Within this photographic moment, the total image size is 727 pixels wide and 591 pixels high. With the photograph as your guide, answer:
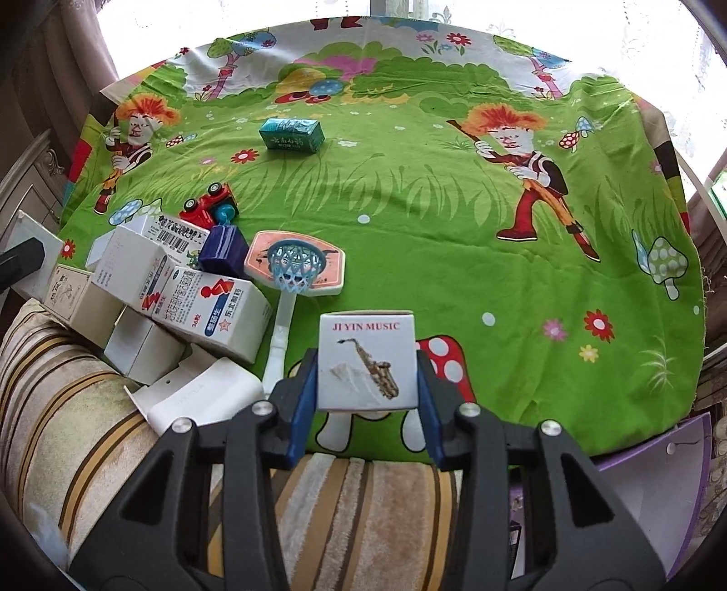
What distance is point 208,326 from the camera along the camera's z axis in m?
0.136

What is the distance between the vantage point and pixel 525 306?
179 millimetres

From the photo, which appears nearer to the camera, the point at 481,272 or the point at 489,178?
the point at 481,272

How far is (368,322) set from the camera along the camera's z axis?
4.50 inches

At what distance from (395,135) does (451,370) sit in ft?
0.880

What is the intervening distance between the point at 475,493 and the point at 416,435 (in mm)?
103

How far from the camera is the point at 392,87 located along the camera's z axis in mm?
358

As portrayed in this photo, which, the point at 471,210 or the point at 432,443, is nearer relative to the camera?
the point at 432,443

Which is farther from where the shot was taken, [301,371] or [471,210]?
[471,210]

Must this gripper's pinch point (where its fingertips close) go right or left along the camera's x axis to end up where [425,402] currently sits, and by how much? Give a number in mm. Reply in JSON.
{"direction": "right", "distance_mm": 19}

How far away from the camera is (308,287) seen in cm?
16.2

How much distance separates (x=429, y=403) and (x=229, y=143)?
1.272 feet

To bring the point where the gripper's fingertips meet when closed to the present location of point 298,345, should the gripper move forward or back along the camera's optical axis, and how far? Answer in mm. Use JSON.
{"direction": "forward", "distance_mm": 42}

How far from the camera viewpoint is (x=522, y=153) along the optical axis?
0.923 feet

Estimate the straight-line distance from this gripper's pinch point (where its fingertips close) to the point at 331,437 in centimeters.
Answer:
5.7

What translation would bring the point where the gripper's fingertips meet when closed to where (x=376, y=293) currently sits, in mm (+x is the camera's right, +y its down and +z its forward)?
(5, -29, 60)

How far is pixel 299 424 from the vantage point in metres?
0.077

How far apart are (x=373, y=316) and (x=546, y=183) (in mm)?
274

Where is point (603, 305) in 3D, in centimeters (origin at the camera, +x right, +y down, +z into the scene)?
(20.1, 1.9, 17.5)

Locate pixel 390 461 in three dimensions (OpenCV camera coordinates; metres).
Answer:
(0.013, 0.098, 0.131)

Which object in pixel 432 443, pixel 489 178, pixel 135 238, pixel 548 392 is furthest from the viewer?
pixel 489 178

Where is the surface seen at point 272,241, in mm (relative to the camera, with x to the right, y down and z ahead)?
(-65, -28, 182)

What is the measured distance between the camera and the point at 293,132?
0.855ft

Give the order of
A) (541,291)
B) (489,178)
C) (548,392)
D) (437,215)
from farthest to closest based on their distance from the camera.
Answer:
1. (489,178)
2. (437,215)
3. (541,291)
4. (548,392)

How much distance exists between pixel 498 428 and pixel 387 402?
0.148 feet

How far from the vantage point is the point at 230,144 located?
0.313 m

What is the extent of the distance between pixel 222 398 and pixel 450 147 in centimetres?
31.8
